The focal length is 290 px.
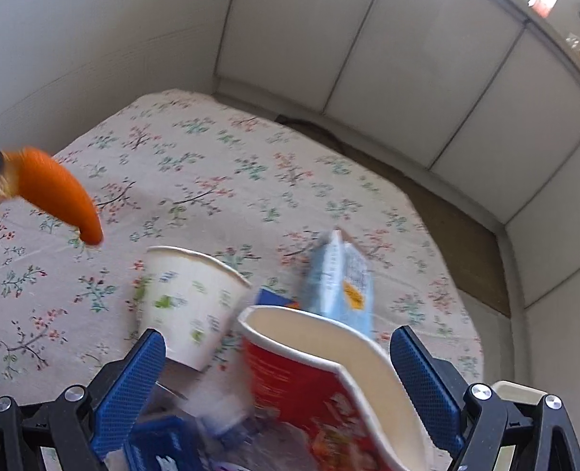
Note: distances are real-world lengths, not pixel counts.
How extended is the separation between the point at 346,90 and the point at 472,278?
69.2 centimetres

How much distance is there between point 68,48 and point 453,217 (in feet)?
3.795

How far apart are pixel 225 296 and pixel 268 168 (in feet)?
0.609

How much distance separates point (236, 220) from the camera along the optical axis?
0.287 metres

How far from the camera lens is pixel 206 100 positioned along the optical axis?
42.1 cm

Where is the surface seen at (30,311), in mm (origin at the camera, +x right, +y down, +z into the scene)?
(-221, 61, 171)

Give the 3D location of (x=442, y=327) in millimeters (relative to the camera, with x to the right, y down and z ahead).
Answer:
(180, 105, 299)

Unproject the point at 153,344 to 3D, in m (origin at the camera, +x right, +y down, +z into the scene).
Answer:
(-0.049, 0.039, 0.092)

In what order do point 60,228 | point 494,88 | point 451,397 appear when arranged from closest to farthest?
point 451,397 < point 60,228 < point 494,88

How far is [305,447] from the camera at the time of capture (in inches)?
7.16

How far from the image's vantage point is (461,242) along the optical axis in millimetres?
861

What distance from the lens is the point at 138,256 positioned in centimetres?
24.0

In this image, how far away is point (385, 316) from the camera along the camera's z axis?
283 mm

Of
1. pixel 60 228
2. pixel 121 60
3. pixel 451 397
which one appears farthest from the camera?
pixel 121 60

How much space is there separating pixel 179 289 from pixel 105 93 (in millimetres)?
525

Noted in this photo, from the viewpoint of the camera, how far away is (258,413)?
0.176 meters

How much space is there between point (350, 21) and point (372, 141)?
410mm

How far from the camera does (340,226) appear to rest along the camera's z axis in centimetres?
32.9

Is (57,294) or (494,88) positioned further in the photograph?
(494,88)

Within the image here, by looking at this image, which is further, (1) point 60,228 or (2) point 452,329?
(2) point 452,329

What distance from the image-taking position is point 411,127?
0.823 meters

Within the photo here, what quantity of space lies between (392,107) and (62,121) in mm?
853
